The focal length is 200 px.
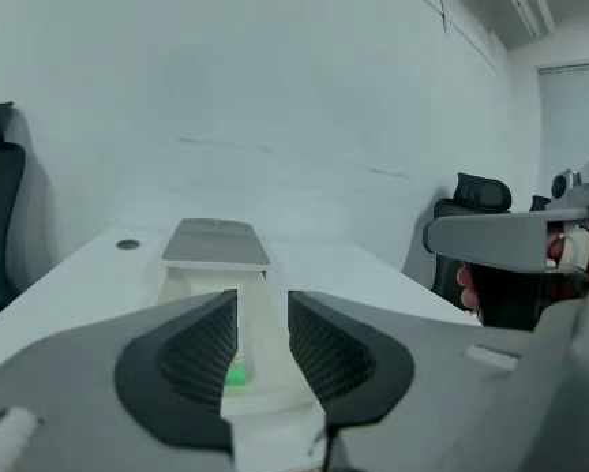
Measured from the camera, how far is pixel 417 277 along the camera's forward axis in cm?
106.0

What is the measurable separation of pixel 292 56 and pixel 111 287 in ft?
2.723

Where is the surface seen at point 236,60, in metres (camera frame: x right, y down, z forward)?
(-0.172, -0.545, 0.480)

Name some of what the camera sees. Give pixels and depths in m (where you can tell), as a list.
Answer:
- container (188, 285): 0.349 m
- package (236, 370)

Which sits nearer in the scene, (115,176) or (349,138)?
(115,176)

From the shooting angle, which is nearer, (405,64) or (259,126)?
(259,126)

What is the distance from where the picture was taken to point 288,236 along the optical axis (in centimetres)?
75.5

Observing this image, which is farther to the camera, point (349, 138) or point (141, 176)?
point (349, 138)

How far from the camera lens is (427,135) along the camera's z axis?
0.867 m

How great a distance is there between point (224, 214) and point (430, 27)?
1.450 m

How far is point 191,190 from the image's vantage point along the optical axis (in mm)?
582

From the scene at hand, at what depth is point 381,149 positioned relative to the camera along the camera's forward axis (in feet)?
2.567

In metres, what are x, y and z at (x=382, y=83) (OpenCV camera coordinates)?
(0.391, -0.610, 0.688)

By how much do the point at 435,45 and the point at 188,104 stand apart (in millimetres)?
1310

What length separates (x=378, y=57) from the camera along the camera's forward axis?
0.641 meters

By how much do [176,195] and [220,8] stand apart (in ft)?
2.147

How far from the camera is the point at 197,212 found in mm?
612

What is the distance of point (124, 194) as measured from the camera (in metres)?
0.508
